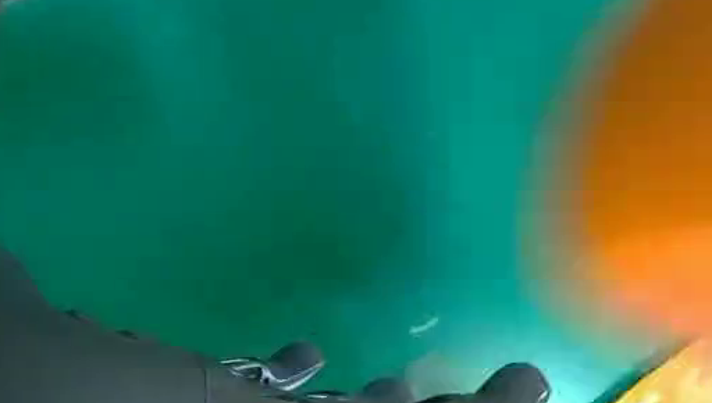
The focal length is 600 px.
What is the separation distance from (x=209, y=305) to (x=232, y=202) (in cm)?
4.0

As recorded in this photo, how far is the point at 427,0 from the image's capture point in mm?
209

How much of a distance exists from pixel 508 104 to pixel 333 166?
7.6cm

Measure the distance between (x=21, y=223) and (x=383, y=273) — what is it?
0.13 metres

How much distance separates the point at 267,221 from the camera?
0.21m

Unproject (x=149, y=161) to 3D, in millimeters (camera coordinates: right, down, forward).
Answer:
(-63, -12, 189)

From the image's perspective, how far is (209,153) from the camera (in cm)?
19.6

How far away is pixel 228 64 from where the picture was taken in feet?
0.62

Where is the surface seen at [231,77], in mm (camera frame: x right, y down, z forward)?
(-38, -38, 190)

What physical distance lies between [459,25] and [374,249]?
8.9 cm

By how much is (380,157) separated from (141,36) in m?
0.09

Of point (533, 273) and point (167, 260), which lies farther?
point (533, 273)

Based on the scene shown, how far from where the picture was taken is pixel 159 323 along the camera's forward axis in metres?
0.21

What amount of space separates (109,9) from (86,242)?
0.07m

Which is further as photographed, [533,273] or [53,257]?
[533,273]

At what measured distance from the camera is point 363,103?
212mm

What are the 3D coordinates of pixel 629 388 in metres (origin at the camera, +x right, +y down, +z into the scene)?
(0.172, 0.118, 0.361)

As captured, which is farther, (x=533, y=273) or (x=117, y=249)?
(x=533, y=273)

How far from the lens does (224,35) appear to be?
185mm

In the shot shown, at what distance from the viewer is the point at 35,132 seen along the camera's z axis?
0.17 metres

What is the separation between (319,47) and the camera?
0.20 m
